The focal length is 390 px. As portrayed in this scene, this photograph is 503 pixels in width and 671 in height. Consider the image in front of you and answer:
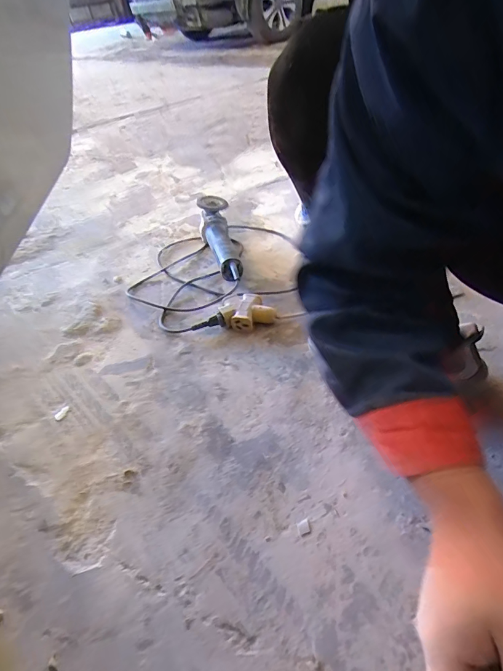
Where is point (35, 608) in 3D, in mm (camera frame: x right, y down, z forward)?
(-262, 331, 472)

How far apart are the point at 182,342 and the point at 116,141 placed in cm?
168.5

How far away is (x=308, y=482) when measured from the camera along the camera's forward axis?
559 millimetres

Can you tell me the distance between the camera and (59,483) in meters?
0.597

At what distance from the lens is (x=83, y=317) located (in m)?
0.904

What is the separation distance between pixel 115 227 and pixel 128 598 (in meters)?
1.097

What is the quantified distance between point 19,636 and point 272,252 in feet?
2.932

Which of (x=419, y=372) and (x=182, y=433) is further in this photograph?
(x=182, y=433)

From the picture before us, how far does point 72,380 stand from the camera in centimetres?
75.9

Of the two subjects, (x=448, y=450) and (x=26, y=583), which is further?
(x=26, y=583)

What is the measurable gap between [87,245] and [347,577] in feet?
3.664

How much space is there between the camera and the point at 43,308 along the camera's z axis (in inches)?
37.68

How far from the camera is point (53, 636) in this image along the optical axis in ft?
1.475

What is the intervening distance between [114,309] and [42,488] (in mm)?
449

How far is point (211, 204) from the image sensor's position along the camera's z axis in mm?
1092

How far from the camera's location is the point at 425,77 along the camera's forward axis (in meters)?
0.206

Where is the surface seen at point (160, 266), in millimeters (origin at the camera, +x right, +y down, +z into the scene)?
(-248, -188, 1059)

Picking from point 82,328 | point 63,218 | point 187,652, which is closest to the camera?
point 187,652

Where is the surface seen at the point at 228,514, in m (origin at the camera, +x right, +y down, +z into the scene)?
(-0.032, 0.247, 0.539)

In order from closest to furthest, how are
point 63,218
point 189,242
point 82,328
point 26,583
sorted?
point 26,583 → point 82,328 → point 189,242 → point 63,218

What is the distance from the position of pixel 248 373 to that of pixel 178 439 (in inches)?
6.96

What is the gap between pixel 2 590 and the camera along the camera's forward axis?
0.491m
